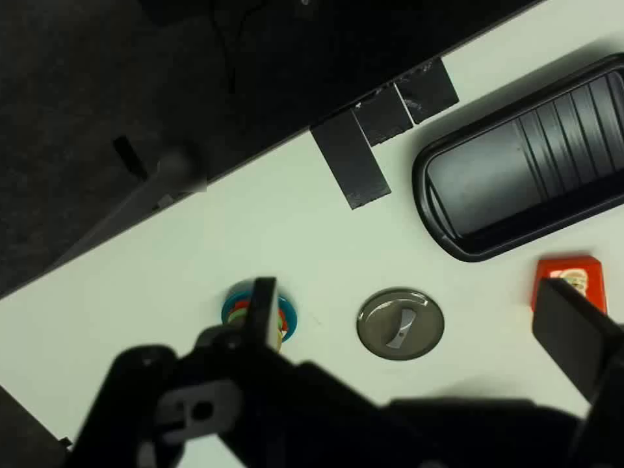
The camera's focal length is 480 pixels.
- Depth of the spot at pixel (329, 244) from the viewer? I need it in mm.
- 582 mm
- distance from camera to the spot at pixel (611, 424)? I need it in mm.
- 81 mm
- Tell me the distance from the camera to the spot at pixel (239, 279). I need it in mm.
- 615 mm
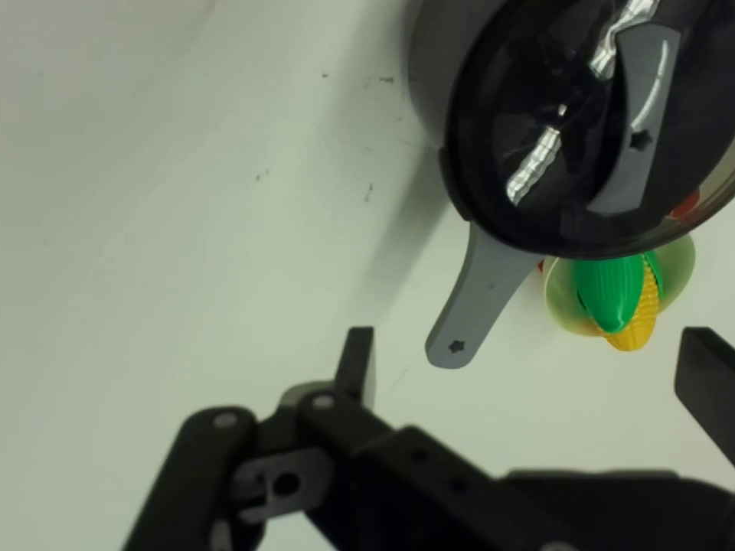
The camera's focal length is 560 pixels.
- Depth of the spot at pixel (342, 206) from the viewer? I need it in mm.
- 295 mm
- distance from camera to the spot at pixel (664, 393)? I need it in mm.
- 419 mm
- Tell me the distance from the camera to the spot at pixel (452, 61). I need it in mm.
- 183 mm
